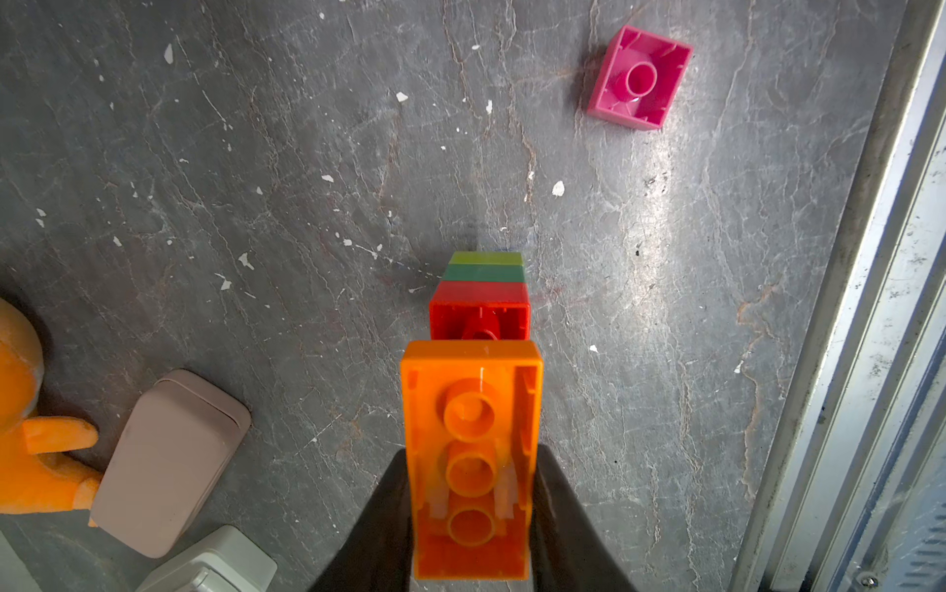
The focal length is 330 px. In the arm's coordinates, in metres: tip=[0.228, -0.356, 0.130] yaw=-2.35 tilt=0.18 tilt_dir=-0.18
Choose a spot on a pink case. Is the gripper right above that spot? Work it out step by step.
Pink case: at (188, 424)
Going straight down, the gripper lands at: (472, 471)
Offset right in the picture: about -0.203 m
Offset up in the picture: about -0.079 m, ignoring height (the point only appears above the landing spot because of the viewpoint)
Picture right, in the arm's axes = (cos(yaw), sin(yaw)) = (cos(-2.35), sin(-2.35)) = (-0.703, -0.711)
Picture up, in the arm's axes = (-sin(yaw), cos(yaw)) = (0.711, -0.703)
Move = offset right * picture right + offset up * picture up = -0.203 * (-0.703, -0.711) + (-0.079) * (0.711, -0.703) = (0.087, 0.200) m
New position = tip + move = (0.228, -0.356) + (0.087, 0.200) = (0.315, -0.156) m
Length of the move = sqrt(0.087^2 + 0.200^2) = 0.218 m
Lined up (within 0.02 m)? 0.218 >= 0.02, so no
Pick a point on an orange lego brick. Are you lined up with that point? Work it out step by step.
Orange lego brick: at (471, 385)
Going straight down, the gripper lands at: (472, 471)
Offset right in the picture: about 0.001 m
Offset up in the picture: about 0.033 m
Picture right, in the arm's axes = (cos(yaw), sin(yaw)) = (cos(-2.35), sin(-2.35)) = (-0.703, -0.711)
Picture up, in the arm's axes = (-sin(yaw), cos(yaw)) = (0.711, -0.703)
Move = offset right * picture right + offset up * picture up = 0.001 * (-0.703, -0.711) + 0.033 * (0.711, -0.703) = (0.023, -0.024) m
New position = tip + move = (0.228, -0.356) + (0.023, -0.024) = (0.251, -0.380) m
Length of the move = sqrt(0.023^2 + (-0.024)^2) = 0.033 m
Lined up (within 0.02 m)? 0.033 >= 0.02, so no
